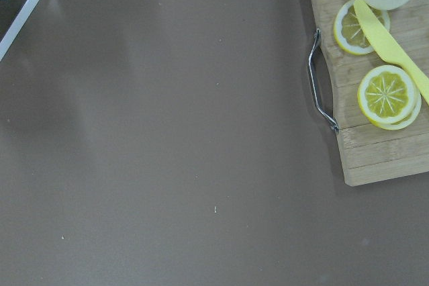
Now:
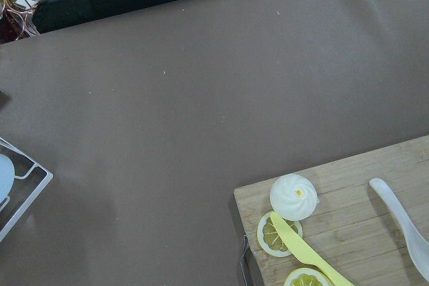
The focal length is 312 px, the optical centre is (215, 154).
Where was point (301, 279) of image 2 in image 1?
[382, 77]
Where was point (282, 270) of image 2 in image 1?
[359, 70]
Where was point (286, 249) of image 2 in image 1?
[367, 45]
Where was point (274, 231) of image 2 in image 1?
[355, 24]
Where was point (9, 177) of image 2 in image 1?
out of view
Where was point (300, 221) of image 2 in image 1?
[389, 13]
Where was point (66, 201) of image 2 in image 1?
out of view
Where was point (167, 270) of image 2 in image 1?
[220, 68]
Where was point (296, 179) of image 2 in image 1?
out of view
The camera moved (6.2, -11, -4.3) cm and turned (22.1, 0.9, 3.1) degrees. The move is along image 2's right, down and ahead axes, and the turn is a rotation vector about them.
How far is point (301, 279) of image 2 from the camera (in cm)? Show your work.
In image 1: (382, 77)
Lens distortion: small
Without the rotation = (382, 77) rotated by (-22.1, -0.9, -3.1) degrees = (371, 191)
Disparity in y = 191 - 279 = -88 px
Pixels from centre = 191 - 154 = 37 px
Depth = (focal length * move down - pixels from centre * move ahead) / disparity = (312 * (-11) - 37 * (-4.3)) / (-88) = (-3432 - (-159.1)) / (-88) = -3272.9 / (-88) = 37.2 cm
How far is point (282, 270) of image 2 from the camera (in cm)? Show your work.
In image 1: (359, 70)
Lens distortion: small
Without the rotation = (359, 70) rotated by (-22.1, -0.9, -3.1) degrees = (347, 185)
Disparity in y = 185 - 270 = -85 px
Pixels from centre = 185 - 154 = 31 px
Depth = (focal length * move down - pixels from centre * move ahead) / disparity = (312 * (-11) - 31 * (-4.3)) / (-85) = (-3432 - (-133.3)) / (-85) = -3298.7 / (-85) = 38.8 cm
